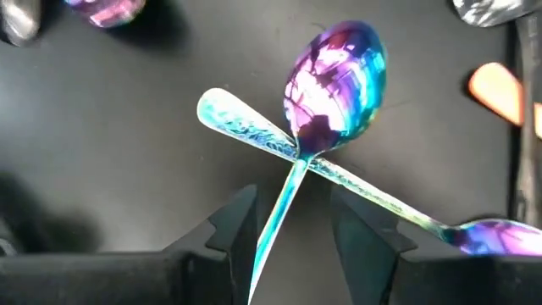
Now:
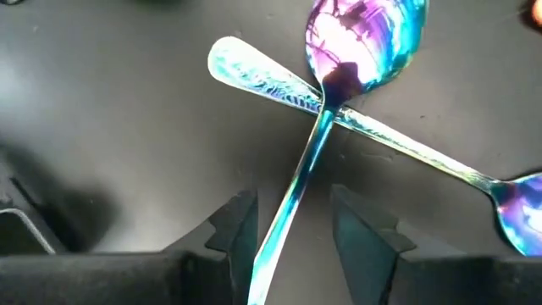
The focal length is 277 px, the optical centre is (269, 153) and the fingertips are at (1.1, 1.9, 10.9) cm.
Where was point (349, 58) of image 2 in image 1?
[322, 113]
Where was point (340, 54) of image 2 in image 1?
[313, 109]
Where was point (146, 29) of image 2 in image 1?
[142, 76]
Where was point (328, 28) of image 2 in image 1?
[306, 84]
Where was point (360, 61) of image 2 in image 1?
[331, 115]
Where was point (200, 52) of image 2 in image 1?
[190, 99]
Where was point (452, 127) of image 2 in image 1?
[409, 178]
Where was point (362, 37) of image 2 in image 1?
[334, 95]
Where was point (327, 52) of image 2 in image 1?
[303, 108]
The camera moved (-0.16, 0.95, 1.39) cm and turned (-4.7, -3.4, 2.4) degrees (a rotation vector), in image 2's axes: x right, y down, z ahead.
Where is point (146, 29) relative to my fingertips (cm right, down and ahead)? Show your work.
Same point in image 1: (142, 76)
Lens distortion: small
Corrected for the turn = (142, 76) rotated by (4.7, 3.4, -2.4) degrees = (155, 58)
Shift in y = 58 - 29 = 29 px
Pixels from centre = 58 - 153 = -95 px
Depth = (focal length × move down - pixels from centre × move ahead) / shift = (277 × 0.95 - (-95) × 1.39) / 29 = (263.15 - (-132.05)) / 29 = 395.2 / 29 = 13.6 cm
Right of the camera = (x - centre x) × depth / focal length = (146 - 269) × 13.6 / 277 = -6.0 cm
Down from the camera = (y - centre y) × depth / focal length = (29 - 153) × 13.6 / 277 = -6.1 cm
Offset = (right, down, depth) - fingertips = (-6.0, -6.1, 13.6) - (1.1, 1.9, 10.9) = (-7.1, -8.0, 2.7) cm
Between the fingers? no
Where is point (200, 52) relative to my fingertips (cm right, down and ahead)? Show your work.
Same point in image 1: (190, 99)
Lens distortion: small
Corrected for the turn = (190, 99) rotated by (4.7, 3.4, -2.4) degrees = (204, 79)
Shift in y = 79 - 52 = 27 px
Pixels from centre = 79 - 153 = -74 px
Depth = (focal length × move down - pixels from centre × move ahead) / shift = (277 × 0.95 - (-74) × 1.39) / 27 = (263.15 - (-102.86)) / 27 = 366.01 / 27 = 13.6 cm
Right of the camera = (x - centre x) × depth / focal length = (200 - 269) × 13.6 / 277 = -3.4 cm
Down from the camera = (y - centre y) × depth / focal length = (52 - 153) × 13.6 / 277 = -5.0 cm
Offset = (right, down, depth) - fingertips = (-3.4, -5.0, 13.6) - (1.1, 1.9, 10.9) = (-4.5, -6.9, 2.7) cm
Between the fingers? no
